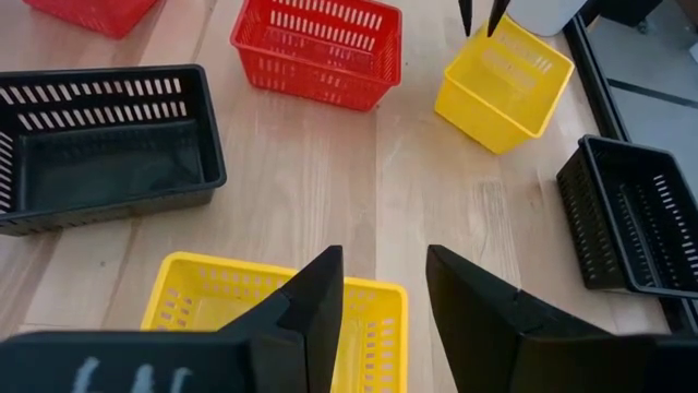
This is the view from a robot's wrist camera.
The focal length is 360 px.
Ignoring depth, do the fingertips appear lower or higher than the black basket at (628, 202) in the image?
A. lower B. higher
A.
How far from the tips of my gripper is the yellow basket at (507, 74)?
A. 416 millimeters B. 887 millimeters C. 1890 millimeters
A.
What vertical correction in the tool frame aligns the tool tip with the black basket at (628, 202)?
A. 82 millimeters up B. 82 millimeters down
B.
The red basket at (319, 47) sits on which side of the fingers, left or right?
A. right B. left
B.
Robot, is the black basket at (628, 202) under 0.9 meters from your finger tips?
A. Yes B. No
A.
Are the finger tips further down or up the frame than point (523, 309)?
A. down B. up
B.
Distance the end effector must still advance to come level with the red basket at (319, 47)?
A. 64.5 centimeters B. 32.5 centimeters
B.
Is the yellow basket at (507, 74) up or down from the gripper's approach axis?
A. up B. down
A.
